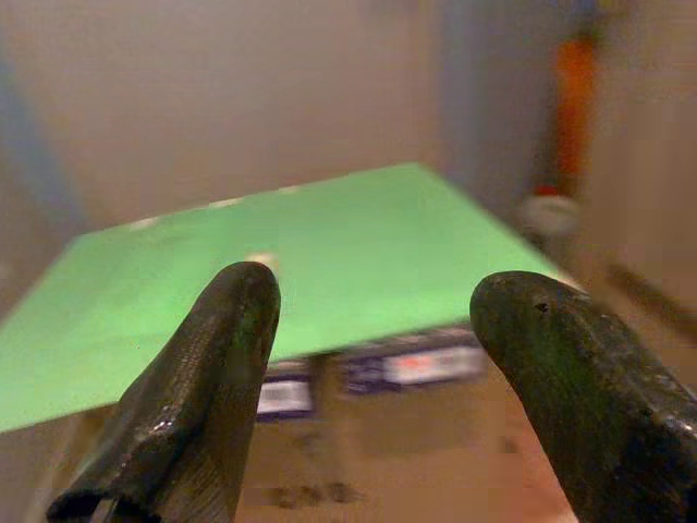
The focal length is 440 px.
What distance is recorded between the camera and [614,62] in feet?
2.688

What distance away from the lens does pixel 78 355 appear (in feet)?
1.220

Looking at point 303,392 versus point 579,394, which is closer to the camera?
point 579,394

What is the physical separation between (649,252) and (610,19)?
0.438 m

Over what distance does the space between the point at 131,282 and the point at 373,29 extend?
0.739 metres

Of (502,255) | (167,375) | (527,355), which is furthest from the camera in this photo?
(502,255)

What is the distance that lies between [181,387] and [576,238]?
41.33 inches

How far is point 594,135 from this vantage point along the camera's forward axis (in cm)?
86.9

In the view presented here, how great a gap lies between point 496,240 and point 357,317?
0.189 meters

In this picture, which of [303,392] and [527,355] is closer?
[527,355]

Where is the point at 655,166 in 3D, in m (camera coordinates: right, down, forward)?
(0.554, -0.159, 0.784)

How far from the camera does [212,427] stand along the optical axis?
0.061 meters

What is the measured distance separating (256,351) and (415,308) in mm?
298

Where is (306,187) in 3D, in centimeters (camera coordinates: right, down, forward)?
(-6.1, -10.7, 70.1)

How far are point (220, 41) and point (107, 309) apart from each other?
2.210ft

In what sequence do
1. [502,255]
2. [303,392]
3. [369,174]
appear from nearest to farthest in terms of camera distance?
1. [303,392]
2. [502,255]
3. [369,174]

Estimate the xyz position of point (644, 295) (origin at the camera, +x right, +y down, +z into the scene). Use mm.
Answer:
(569, 77, 835)

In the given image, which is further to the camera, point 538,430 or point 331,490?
point 331,490

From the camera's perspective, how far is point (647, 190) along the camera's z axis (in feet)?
2.623

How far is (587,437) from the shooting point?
6.7 centimetres

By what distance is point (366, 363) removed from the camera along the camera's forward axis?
377 mm

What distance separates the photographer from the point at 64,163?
952mm

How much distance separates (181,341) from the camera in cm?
6.8
